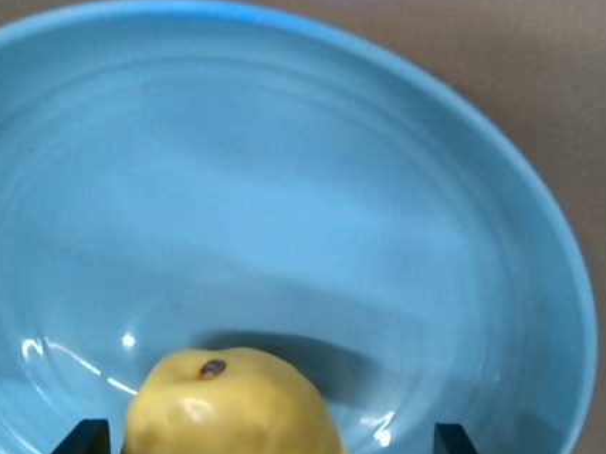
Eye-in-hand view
Of pixel (530, 378) and pixel (456, 3), the one with the larger depth is pixel (530, 378).
Depth-wise, of pixel (58, 295) and pixel (551, 64), the nearer is pixel (551, 64).
The depth of pixel (436, 14) is 12 cm.
